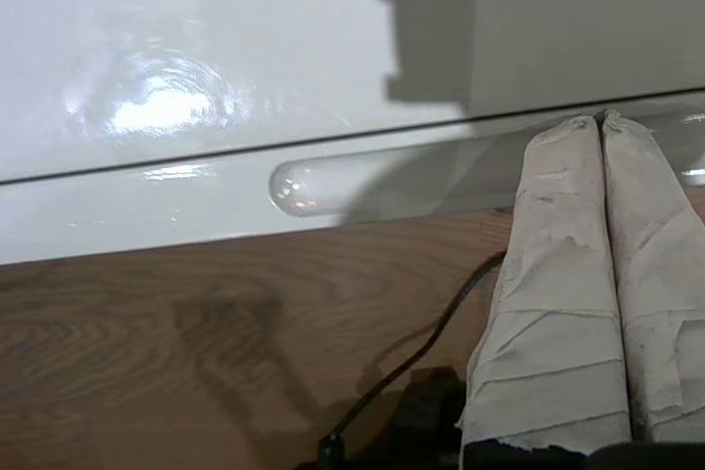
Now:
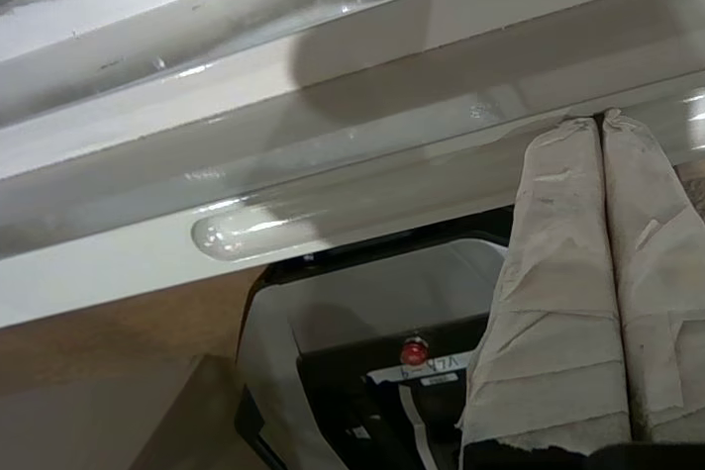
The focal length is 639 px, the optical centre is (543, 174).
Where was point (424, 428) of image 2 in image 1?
out of view
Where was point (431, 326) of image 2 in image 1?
out of view
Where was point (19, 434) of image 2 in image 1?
out of view
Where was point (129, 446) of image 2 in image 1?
out of view
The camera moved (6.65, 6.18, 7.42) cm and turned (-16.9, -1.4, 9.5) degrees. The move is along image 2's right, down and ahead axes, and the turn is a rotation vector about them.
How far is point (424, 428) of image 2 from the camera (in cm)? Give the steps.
Match in image 1: out of view, so can't triangulate
Estimated depth ≈ 74.9 cm
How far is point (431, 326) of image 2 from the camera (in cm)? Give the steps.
Match in image 1: out of view, so can't triangulate
Estimated depth ≈ 61.0 cm
